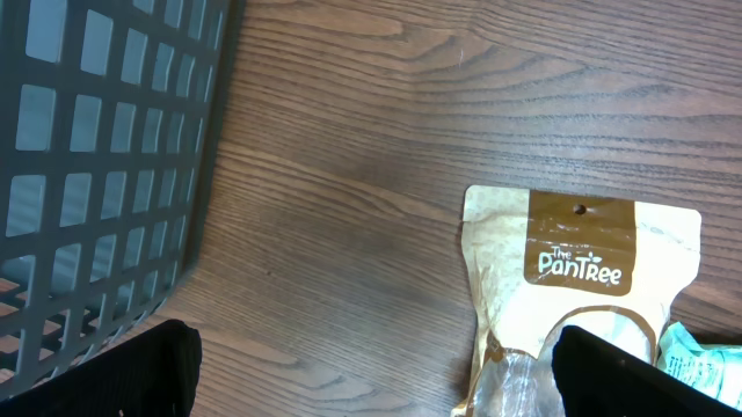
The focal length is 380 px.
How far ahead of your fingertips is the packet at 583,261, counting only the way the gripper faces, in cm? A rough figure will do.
14
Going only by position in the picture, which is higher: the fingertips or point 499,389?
the fingertips
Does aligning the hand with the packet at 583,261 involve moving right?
yes
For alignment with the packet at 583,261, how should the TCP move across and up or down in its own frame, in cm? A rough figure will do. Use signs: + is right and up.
[14, -7]
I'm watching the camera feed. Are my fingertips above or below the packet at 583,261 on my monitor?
below
